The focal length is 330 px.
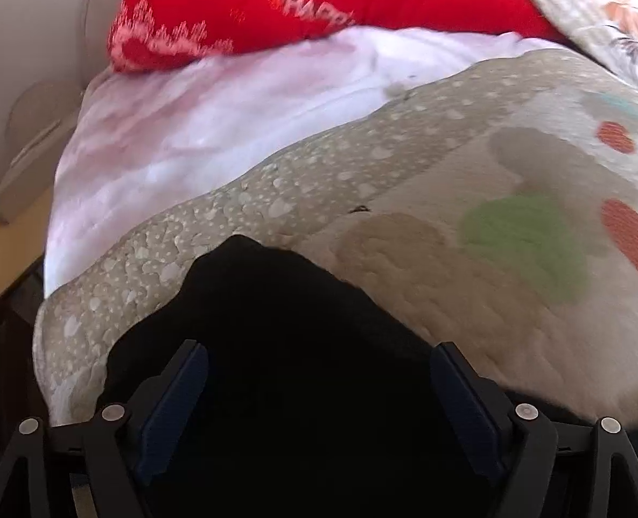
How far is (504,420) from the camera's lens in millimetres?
68

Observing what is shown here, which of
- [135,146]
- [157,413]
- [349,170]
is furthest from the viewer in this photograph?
[135,146]

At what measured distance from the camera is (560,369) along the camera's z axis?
0.132 m

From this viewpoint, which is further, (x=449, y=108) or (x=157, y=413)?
(x=449, y=108)

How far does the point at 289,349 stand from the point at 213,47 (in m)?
0.619

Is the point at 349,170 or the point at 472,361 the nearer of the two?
the point at 472,361

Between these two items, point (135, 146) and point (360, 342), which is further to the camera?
point (135, 146)

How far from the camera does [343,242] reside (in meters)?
0.214

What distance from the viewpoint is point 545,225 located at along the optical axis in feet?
0.609

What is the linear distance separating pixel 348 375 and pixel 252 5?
23.66 inches

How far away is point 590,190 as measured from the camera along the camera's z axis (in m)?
0.191

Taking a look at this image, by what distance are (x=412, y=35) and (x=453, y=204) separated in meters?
0.371

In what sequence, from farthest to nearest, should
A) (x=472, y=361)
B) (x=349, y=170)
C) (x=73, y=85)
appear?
(x=73, y=85), (x=349, y=170), (x=472, y=361)

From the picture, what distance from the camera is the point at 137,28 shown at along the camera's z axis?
0.483 metres

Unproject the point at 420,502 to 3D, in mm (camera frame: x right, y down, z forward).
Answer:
(44, 106, 111)

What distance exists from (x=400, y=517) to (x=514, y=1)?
65.6 centimetres

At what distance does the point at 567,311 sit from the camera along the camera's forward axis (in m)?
0.149

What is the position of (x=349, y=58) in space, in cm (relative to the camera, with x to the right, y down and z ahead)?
(4.5, -29.6, 42.6)

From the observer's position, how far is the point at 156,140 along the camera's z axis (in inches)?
15.23

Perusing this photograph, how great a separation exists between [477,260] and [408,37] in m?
0.412

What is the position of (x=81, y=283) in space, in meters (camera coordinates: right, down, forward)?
(-0.201, 0.021, 0.229)

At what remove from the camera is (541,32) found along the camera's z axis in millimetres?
367

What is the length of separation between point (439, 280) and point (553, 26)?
53.8 centimetres
